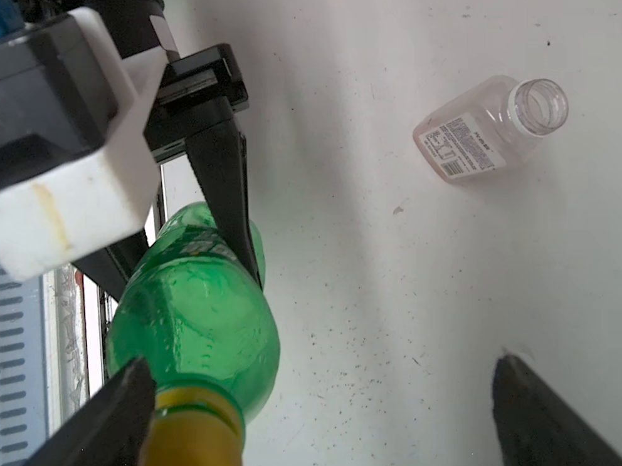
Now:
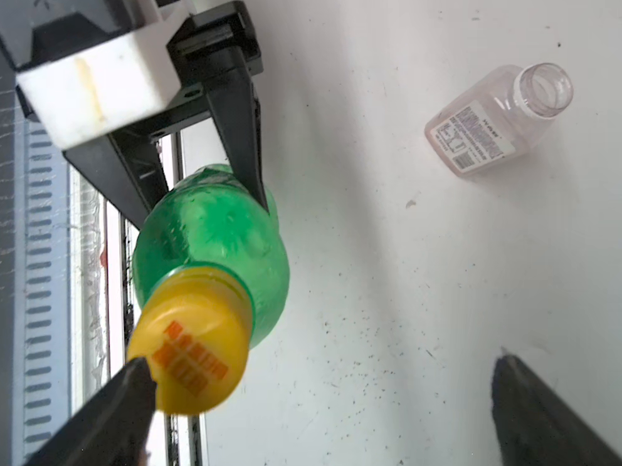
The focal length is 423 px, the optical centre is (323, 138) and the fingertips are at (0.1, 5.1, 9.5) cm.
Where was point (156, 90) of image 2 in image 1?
[134, 211]
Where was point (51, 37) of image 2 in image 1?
[1, 161]
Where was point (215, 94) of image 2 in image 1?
[199, 150]
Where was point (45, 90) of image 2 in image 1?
out of view
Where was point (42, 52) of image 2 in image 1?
out of view
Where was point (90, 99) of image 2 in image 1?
[53, 227]
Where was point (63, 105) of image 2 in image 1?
[20, 236]
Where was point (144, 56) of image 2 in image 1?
[118, 174]
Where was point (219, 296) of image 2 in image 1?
[209, 435]
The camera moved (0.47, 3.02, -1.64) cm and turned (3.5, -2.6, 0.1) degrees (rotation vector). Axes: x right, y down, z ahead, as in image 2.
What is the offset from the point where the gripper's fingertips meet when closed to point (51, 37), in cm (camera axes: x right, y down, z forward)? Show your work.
In image 1: (1, 161)
Lens distortion: small
Corrected for the turn = (1, 161) rotated by (-3.5, 2.6, -0.1) degrees = (29, 186)
Shift in y = 186 - 37 = 149 px
Pixels from centre = 186 - 138 = 48 px
Depth = (focal length × move down - pixels from centre × move ahead) / shift = (423 × 3.02 - 48 × (-1.64)) / 149 = (1277.46 - (-78.72)) / 149 = 1356.18 / 149 = 9.1 cm
Right of the camera ≈ -5.9 cm
Down from the camera ≈ -2.0 cm
Offset = (right, down, depth) - fingertips = (-5.9, -2.0, 9.1) - (0.1, 5.1, 9.5) = (-6.0, -7.1, -0.4) cm
Would the fingertips close on that exact spot? no
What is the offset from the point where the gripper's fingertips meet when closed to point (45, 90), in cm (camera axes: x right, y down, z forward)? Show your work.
In image 1: out of view, so can't triangulate
Estimated depth ≈ 10.3 cm
Right of the camera = (x - centre x) × depth / focal length = (45 - 323) × 10.3 / 423 = -6.8 cm
Down from the camera = (y - centre y) × depth / focal length = (90 - 138) × 10.3 / 423 = -1.2 cm
Offset = (right, down, depth) - fingertips = (-6.8, -1.2, 10.3) - (0.1, 5.1, 9.5) = (-6.9, -6.3, 0.8) cm
Would the fingertips close on that exact spot? no
